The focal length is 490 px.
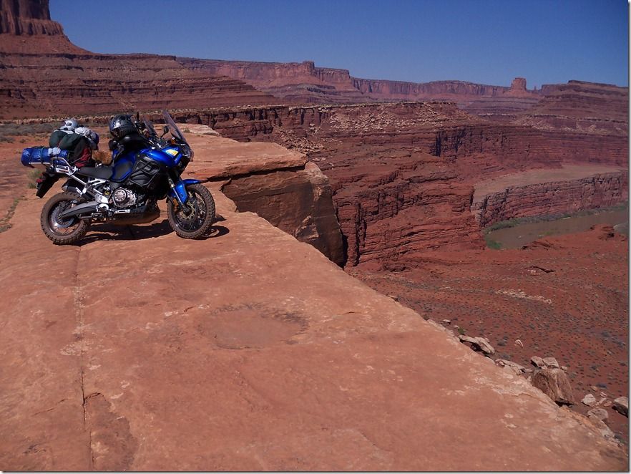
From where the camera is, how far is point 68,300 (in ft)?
11.6

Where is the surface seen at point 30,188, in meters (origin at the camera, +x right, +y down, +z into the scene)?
(-5.04, -0.85, 8.59)

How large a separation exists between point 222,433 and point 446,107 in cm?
7627

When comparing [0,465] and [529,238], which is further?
[529,238]

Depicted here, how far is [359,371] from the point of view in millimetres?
2514

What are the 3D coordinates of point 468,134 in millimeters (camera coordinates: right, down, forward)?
(21103, -14184, 67062)

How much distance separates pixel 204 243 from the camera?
4.95 metres

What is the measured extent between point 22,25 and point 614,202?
276ft

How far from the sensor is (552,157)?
245ft

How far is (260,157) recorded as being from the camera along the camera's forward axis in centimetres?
943

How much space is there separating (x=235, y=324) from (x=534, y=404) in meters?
1.79

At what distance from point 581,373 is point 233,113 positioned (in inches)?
1657

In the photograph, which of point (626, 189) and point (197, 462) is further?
point (626, 189)

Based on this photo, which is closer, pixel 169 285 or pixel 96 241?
pixel 169 285

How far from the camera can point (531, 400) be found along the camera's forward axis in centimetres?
227

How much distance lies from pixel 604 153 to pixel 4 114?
267ft

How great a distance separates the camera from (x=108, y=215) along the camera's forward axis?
202 inches

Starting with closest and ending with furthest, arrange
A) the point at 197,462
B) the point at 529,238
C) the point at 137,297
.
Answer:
the point at 197,462, the point at 137,297, the point at 529,238

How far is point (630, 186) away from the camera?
3416mm

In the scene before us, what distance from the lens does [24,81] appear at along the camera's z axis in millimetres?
57031

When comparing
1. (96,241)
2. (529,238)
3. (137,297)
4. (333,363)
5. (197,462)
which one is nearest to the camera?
(197,462)

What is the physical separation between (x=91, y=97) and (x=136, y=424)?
64.1 meters

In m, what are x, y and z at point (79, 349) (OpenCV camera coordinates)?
(-1.38, 0.65, 2.84)
